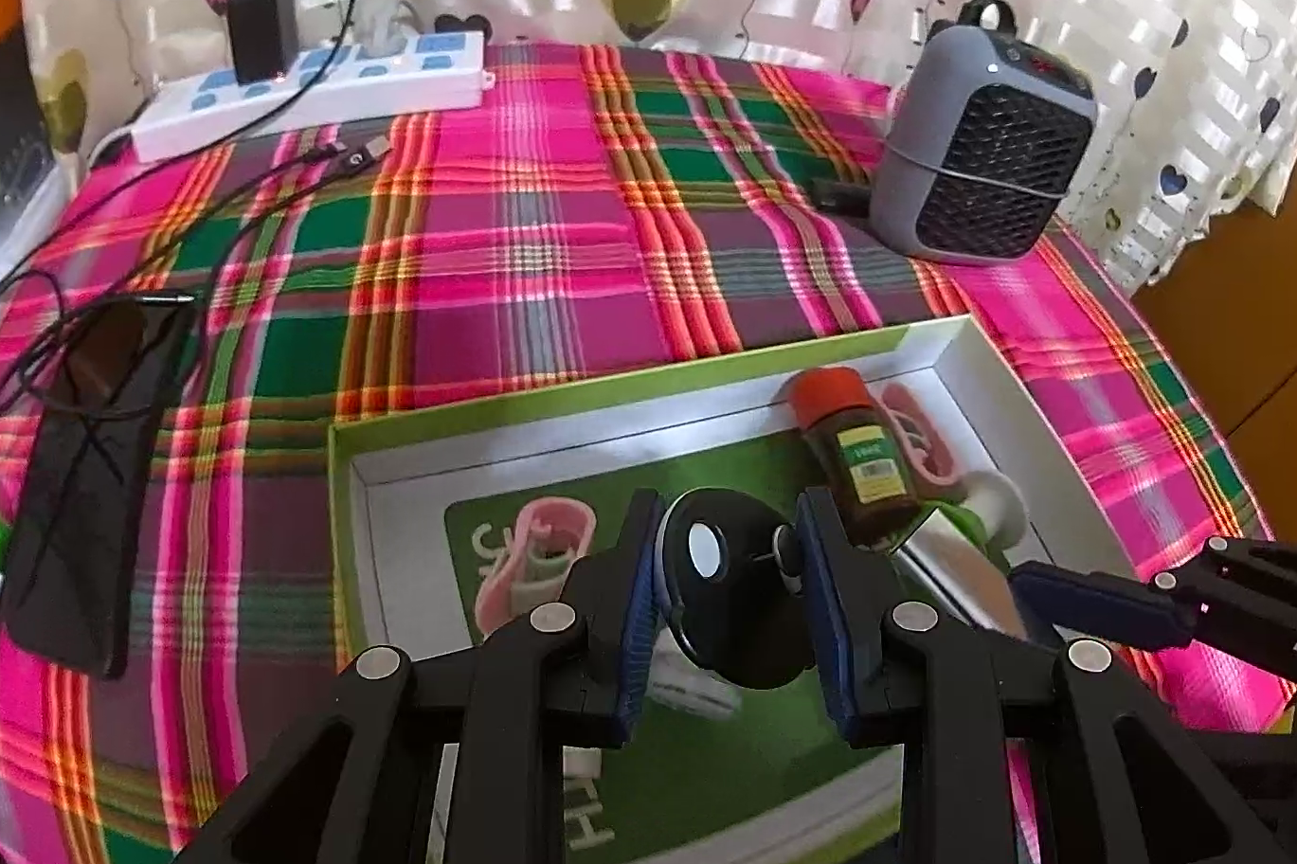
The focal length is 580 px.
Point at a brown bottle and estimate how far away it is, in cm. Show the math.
Pixel: (850, 440)
Edge pixels: (825, 471), (895, 440)
Apparent span = √((895 - 825)² + (471 - 440)²) = 77 px
True span ≈ 2.5 cm
Depth = focal length · true span / apparent span = 580 · 2.5 / 77 = 18.8 cm
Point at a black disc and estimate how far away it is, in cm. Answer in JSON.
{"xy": [734, 615], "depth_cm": 10.2}
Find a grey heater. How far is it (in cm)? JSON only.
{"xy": [987, 140], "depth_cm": 24.7}
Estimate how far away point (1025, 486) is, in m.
0.213
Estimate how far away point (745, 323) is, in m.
0.246
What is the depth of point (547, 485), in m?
0.175
